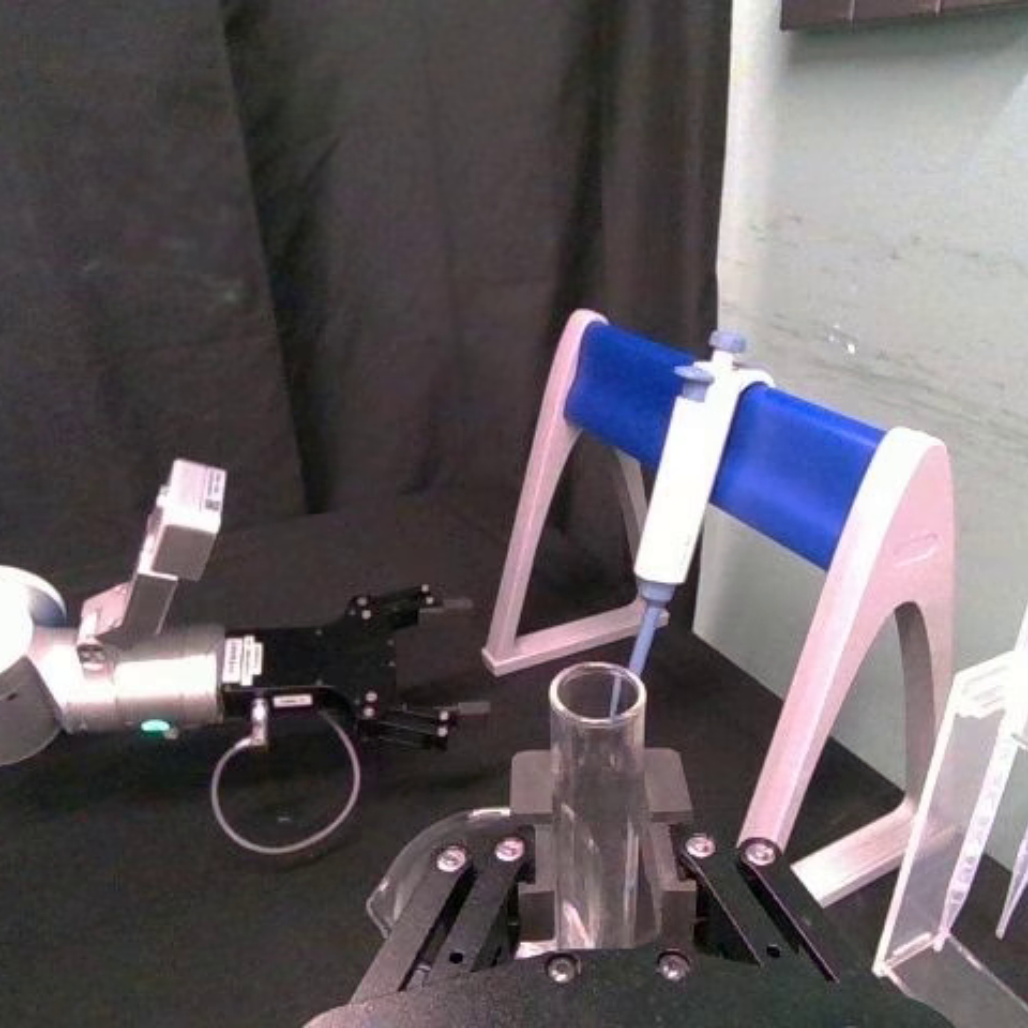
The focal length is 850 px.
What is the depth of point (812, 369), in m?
0.918
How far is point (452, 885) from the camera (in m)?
0.127
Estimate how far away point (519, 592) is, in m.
0.654
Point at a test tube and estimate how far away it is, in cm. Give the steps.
Location: (598, 737)
Endpoints: (553, 805), (645, 805)
Size in pixels = 645 - 553 = 92 px
Physical size ~ 1.5 cm
Distance = focal length * physical size / size in pixels = 850 * 1.5 / 92 = 13.9 cm
